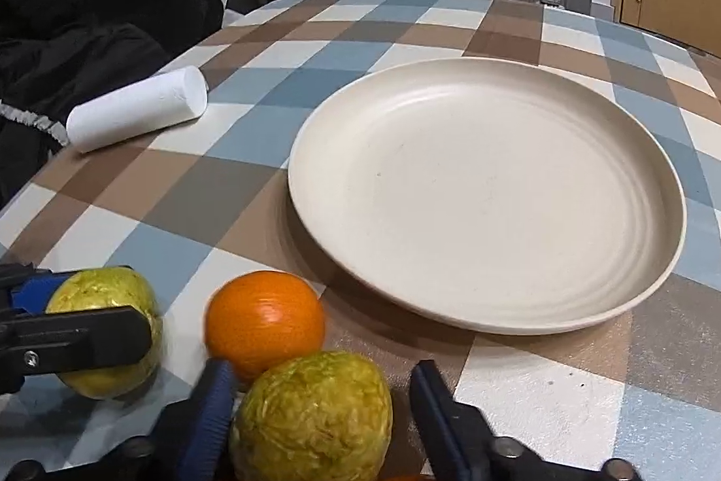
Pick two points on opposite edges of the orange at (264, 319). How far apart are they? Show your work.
True span ≈ 4.5 cm
Endpoints: (205, 346), (317, 296)
Span in the image = √((317 − 205)² + (346 − 296)²) = 123 px
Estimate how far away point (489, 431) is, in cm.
8.3
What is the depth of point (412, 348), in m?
0.154
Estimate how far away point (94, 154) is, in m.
0.321
